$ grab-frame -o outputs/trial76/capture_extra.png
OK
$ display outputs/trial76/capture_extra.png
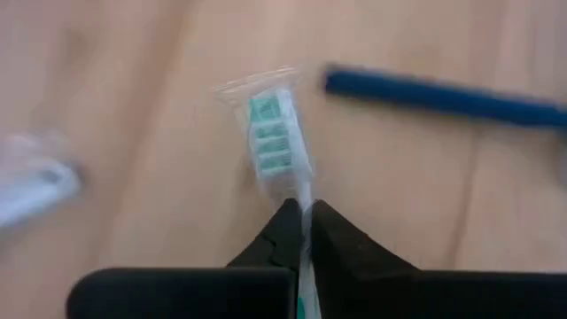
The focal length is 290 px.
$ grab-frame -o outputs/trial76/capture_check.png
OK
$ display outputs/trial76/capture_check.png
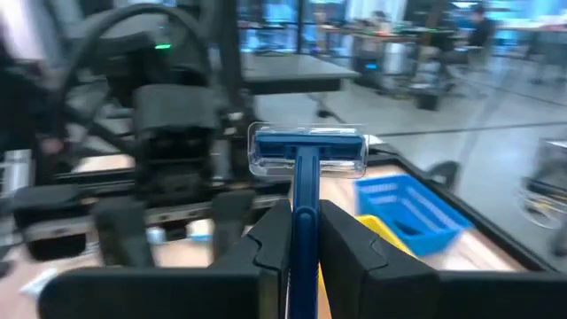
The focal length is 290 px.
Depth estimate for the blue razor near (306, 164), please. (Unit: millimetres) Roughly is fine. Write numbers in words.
one hundred six millimetres

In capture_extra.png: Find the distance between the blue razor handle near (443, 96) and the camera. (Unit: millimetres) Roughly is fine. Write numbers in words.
one hundred sixteen millimetres

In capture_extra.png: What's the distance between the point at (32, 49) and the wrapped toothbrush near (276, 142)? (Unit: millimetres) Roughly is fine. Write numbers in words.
one hundred twenty-two millimetres

